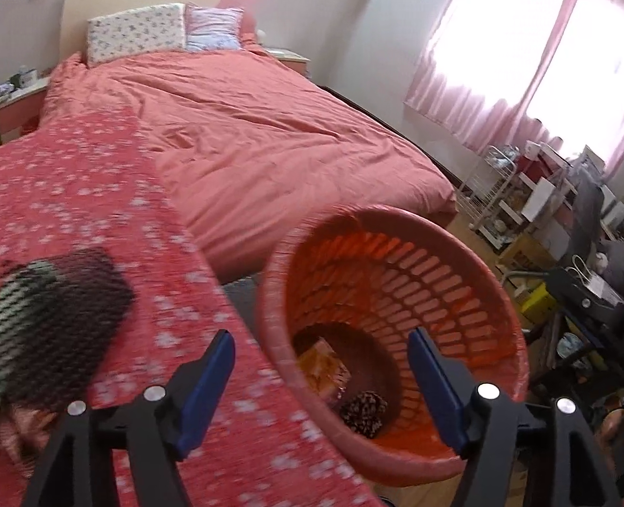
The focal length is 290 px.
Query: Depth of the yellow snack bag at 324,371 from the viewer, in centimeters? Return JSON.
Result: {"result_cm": 41.5}
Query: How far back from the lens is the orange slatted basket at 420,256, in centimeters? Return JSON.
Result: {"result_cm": 34.6}
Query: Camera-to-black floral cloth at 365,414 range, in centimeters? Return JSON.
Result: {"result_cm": 37.7}
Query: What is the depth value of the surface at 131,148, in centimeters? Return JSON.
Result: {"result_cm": 26.5}
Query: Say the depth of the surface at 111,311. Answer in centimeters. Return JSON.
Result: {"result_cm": 14.4}
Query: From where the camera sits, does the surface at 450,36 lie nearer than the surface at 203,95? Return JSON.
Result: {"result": false}
